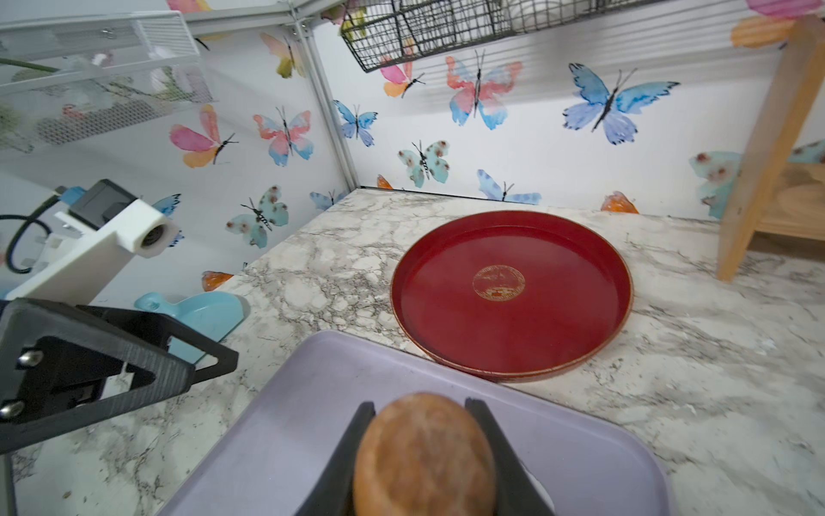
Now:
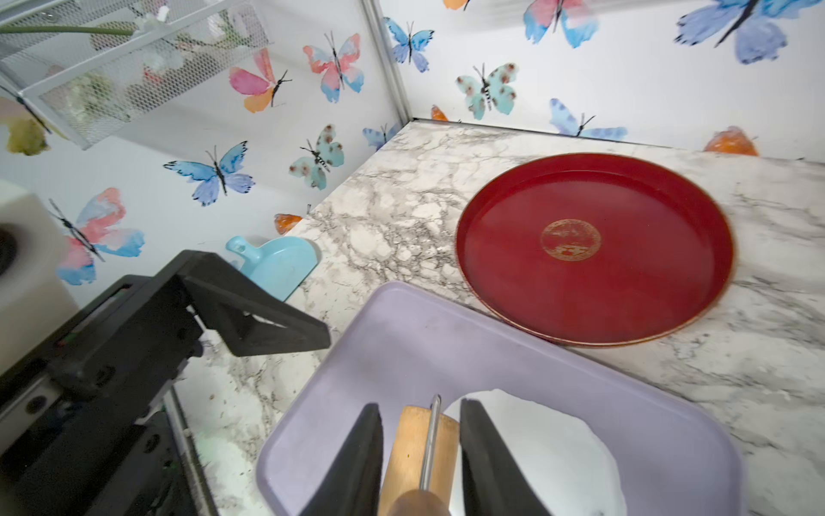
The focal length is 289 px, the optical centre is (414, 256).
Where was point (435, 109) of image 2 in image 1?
[380, 178]
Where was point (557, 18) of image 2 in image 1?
[475, 107]
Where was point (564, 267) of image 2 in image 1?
[494, 307]
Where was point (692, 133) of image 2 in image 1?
[588, 197]
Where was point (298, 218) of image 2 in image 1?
[230, 276]
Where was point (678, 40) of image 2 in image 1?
[566, 126]
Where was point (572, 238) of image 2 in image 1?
[500, 281]
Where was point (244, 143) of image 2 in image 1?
[176, 196]
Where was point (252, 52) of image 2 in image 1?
[194, 107]
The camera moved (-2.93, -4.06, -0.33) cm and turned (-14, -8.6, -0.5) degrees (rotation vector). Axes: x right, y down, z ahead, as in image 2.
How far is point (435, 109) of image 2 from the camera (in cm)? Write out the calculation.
Same point in image 1: (380, 178)
Lens distortion: small, but non-square pixels can throw off triangulation
Depth: about 73.9 cm
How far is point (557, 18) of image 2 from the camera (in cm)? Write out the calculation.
Same point in image 1: (475, 107)
Lens distortion: small, but non-square pixels can throw off triangulation
Depth: about 45.7 cm
